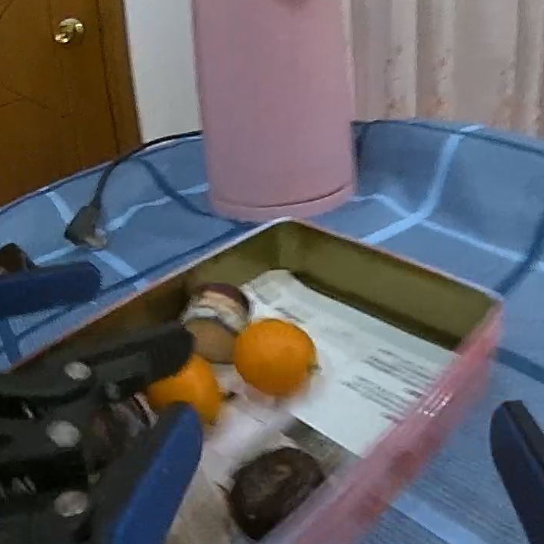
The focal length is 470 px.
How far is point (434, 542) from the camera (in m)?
0.16
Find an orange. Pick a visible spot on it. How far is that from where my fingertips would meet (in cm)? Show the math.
Where the fingertips would meet: at (346, 416), depth ≈ 12.9 cm
Orange: at (273, 351), depth ≈ 20.6 cm
Ahead = object depth − fingertip depth = 20.6 − 12.9 = 7.7 cm
Right of the fingertips ≈ -3.2 cm
Down from the fingertips ≈ -0.8 cm
Total distance = √(ahead² + right² + down²) = √(7.7² + (-3.2)² + (-0.8)²) = 8.4 cm
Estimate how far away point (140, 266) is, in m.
0.33
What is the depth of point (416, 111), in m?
1.09
